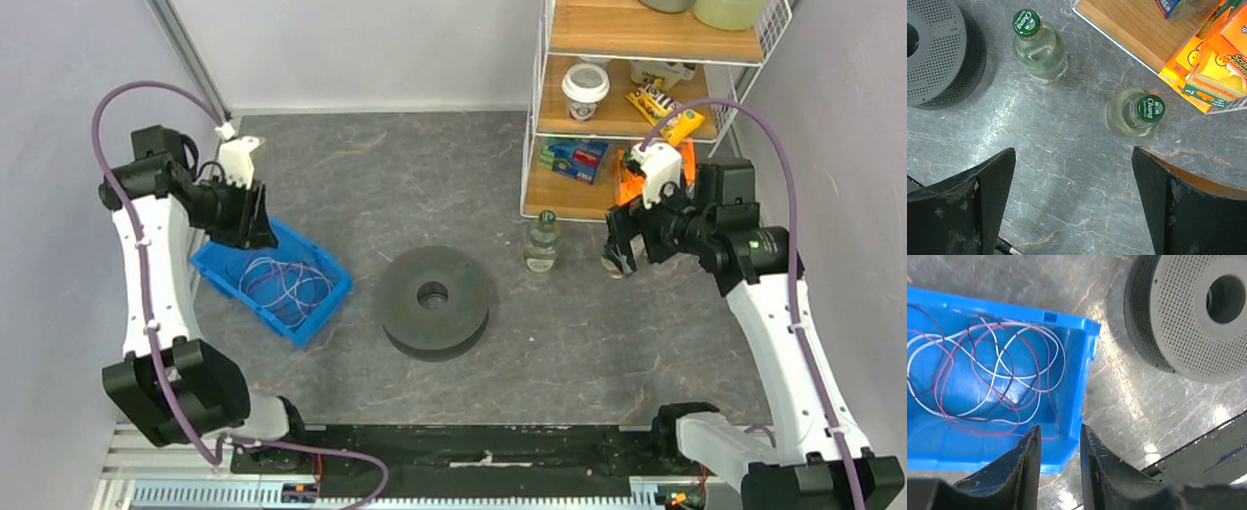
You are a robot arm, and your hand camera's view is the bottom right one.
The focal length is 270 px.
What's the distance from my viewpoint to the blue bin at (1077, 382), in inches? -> Its depth is about 12.3 in.
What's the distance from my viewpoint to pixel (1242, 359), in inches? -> Its depth is about 13.8 in.
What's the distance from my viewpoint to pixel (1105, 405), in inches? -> Its depth is about 15.3 in.
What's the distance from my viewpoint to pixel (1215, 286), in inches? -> Its depth is about 14.2 in.
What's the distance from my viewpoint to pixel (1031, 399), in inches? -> Its depth is about 13.8 in.
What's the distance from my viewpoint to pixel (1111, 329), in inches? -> Its depth is about 14.4 in.
